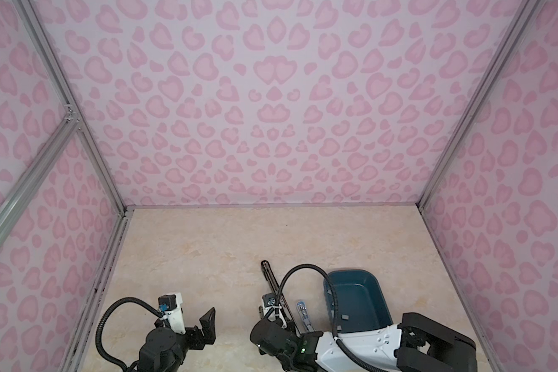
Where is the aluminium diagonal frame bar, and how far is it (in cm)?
(48, 153), 81.5 cm
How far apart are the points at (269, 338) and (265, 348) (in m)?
0.04
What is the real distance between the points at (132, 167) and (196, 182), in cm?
23.2
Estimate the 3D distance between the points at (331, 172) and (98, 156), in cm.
81.3
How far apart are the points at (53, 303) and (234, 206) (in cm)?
67.5
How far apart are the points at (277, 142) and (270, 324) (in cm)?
64.2
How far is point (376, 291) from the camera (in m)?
0.93
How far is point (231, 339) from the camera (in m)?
0.91
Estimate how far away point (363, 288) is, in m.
0.99
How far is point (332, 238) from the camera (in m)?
1.14
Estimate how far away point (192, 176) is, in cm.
116.5
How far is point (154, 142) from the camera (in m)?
1.06
